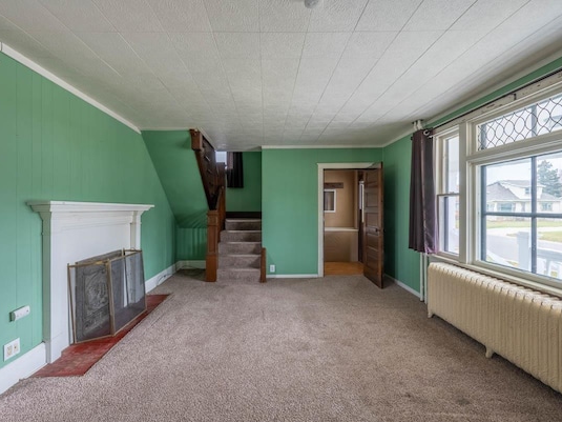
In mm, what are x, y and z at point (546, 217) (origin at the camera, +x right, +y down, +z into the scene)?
(2045, 47, 2147)

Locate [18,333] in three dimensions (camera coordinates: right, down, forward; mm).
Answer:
(-1914, 886, 1822)

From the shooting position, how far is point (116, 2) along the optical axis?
132 centimetres

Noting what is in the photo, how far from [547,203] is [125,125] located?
4.32 m

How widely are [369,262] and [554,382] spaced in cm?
288

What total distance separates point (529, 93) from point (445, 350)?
218 cm

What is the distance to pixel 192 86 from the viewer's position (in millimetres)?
2329

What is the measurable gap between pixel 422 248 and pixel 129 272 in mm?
3502

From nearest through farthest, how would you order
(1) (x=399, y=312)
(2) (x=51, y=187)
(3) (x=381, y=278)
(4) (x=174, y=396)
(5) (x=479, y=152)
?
(4) (x=174, y=396) < (2) (x=51, y=187) < (5) (x=479, y=152) < (1) (x=399, y=312) < (3) (x=381, y=278)

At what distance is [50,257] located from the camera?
6.59 ft

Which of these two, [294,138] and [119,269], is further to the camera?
[294,138]

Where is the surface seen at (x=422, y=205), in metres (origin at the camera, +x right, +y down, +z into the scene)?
(1.71, -0.07, 3.30)

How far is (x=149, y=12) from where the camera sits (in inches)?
54.9

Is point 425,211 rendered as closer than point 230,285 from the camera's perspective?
Yes

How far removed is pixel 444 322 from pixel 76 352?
3.60 metres

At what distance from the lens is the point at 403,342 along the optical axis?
8.22 feet

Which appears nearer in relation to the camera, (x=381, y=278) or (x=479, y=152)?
(x=479, y=152)

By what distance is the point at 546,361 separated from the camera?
1818 mm

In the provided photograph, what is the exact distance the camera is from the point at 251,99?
2632 mm

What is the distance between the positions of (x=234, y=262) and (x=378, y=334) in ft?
8.75

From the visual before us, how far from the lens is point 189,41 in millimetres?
1668

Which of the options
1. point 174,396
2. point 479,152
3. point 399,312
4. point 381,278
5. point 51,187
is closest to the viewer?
point 174,396

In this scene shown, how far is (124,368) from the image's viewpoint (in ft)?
6.58
